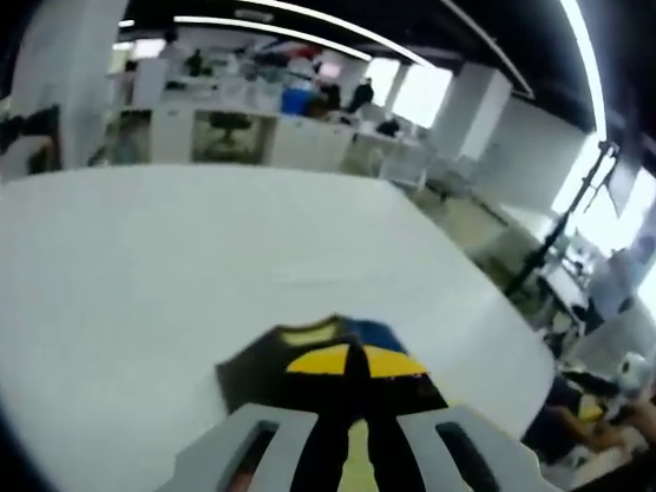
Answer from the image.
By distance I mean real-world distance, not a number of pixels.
**Question:** Distance between the point at column 502, row 417 and the point at column 496, row 172 please
**Answer:** Approximately 5.1 m

**Question:** Is the point at column 496, row 172 more distant from the camera than 6.2 m?
**Answer:** Nope

**Question:** Depth check: which is nearer the camera, the point at column 340, row 145 or the point at column 503, row 106?
**Answer:** The point at column 340, row 145

**Question:** From the camera's viewpoint, is the point at column 306, row 246 closer in than the point at column 502, row 417?
**Answer:** Nope

**Question:** What is the distance between the point at column 340, row 145 and the point at column 358, row 296, measured point to point?
**Answer:** Approximately 2.2 m

**Question:** Need to know how much deeper the point at column 441, row 130 is than the point at column 358, row 296.
**Answer:** Approximately 3.3 m

**Question:** how far apart the point at column 441, row 130 and the point at column 306, row 246
**Answer:** Approximately 4.3 m

